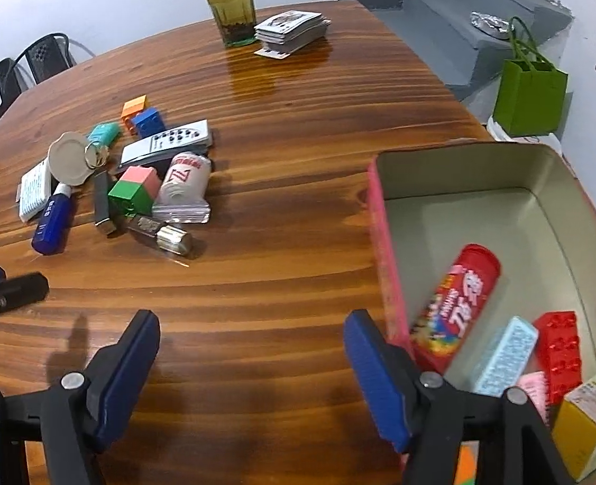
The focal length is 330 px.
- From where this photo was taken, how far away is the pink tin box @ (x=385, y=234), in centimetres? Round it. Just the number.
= 17
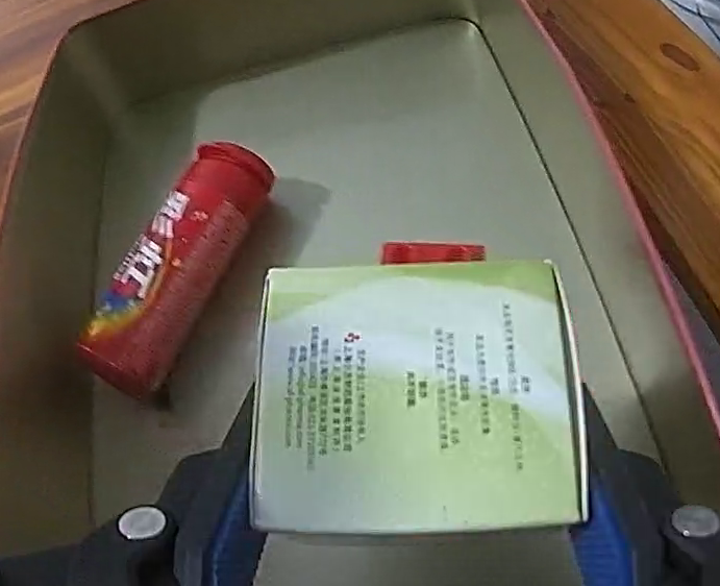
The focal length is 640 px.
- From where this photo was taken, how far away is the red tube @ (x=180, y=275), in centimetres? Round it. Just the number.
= 20
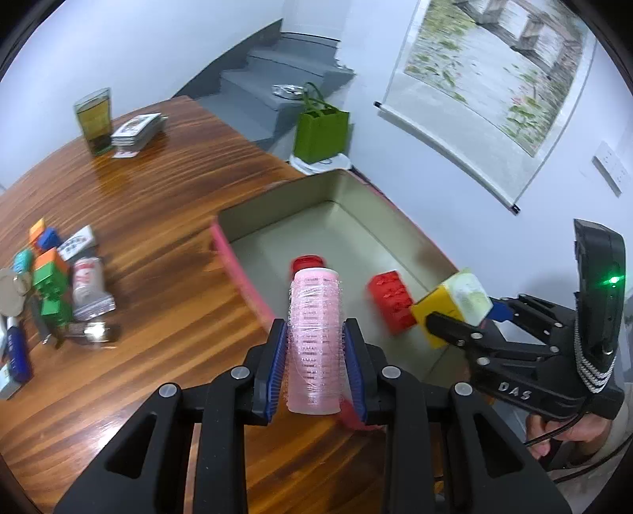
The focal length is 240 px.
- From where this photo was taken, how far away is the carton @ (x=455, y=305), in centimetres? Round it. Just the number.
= 15
